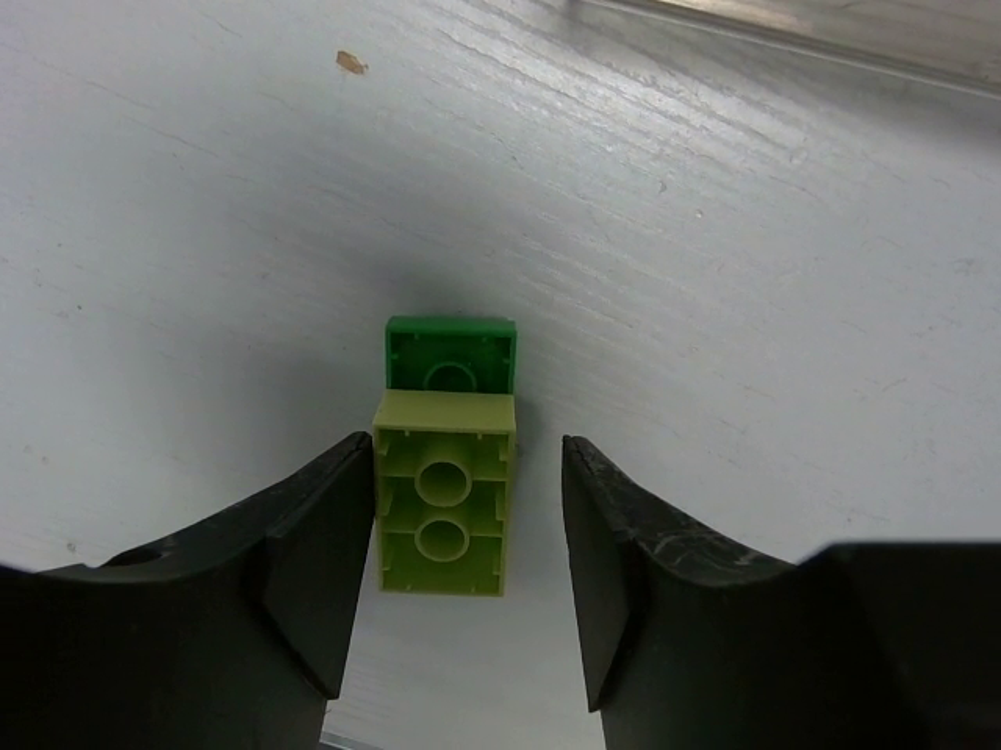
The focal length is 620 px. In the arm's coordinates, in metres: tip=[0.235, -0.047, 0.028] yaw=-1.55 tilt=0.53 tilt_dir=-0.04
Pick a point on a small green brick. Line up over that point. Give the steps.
Small green brick: pixel (443, 444)
Going straight down, the gripper lands at: (466, 449)
Error right in the image ≈ -0.006 m
Error up in the image ≈ 0.006 m
Image right, in the arm's axes = (cos(yaw), sin(yaw)) = (cos(-1.55), sin(-1.55)) = (0.021, -1.000)
Image up, in the arm's axes = (-sin(yaw), cos(yaw)) = (1.000, 0.021)
Move = error right × image right + error up × image up = -0.006 × (0.021, -1.000) + 0.006 × (1.000, 0.021) = (0.006, 0.006) m
Goal = tip + move = (0.235, -0.047) + (0.006, 0.006) = (0.241, -0.041) m
Length of the move = √(0.006² + 0.006²) = 0.008 m
Lined up already (within 0.02 m)? 0.008 < 0.02, so yes
